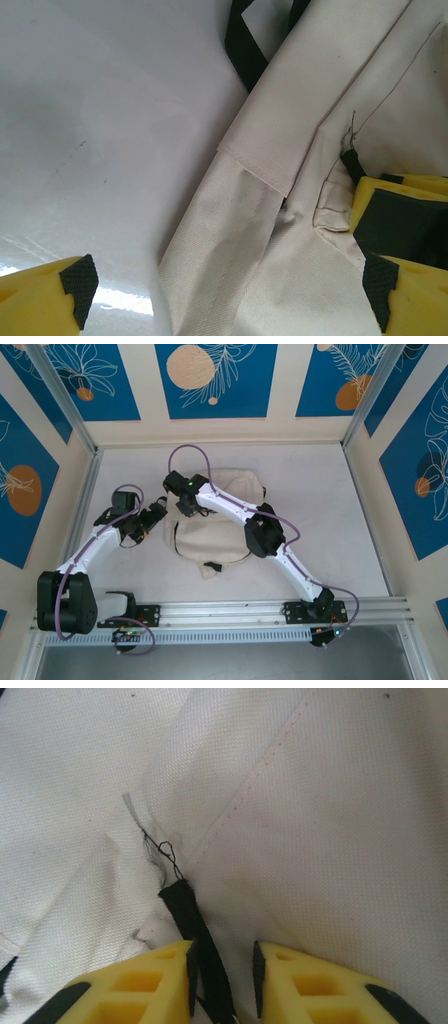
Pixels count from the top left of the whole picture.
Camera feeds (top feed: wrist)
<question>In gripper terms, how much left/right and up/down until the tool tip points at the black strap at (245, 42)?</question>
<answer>right by 1.0 cm / up by 6.6 cm</answer>
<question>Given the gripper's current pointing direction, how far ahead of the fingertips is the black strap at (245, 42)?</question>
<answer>approx. 11.4 cm</answer>
